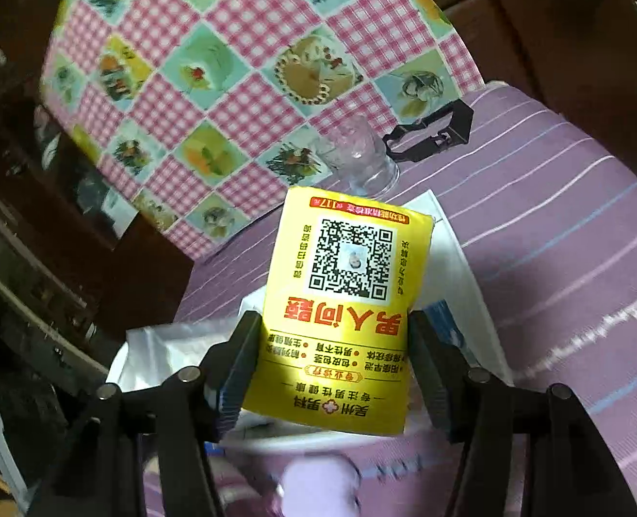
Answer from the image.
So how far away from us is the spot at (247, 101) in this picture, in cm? Approximately 42.6 centimetres.
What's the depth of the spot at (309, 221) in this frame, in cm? Estimated at 12.6 centimetres.
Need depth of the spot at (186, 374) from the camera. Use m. 0.080 metres.
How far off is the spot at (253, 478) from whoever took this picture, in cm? Close to 23.2 centimetres.
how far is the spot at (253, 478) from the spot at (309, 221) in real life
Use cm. 26.6 centimetres
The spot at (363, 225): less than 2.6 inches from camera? no
